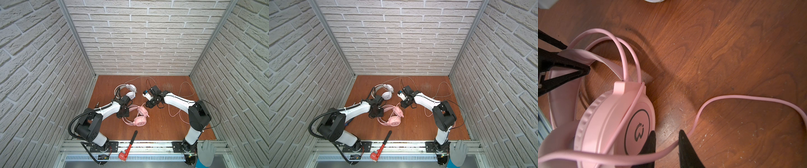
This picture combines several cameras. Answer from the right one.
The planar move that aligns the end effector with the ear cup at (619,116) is 4.5 centimeters left and 1.8 centimeters up.
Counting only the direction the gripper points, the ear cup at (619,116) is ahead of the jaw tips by 0.7 centimeters.
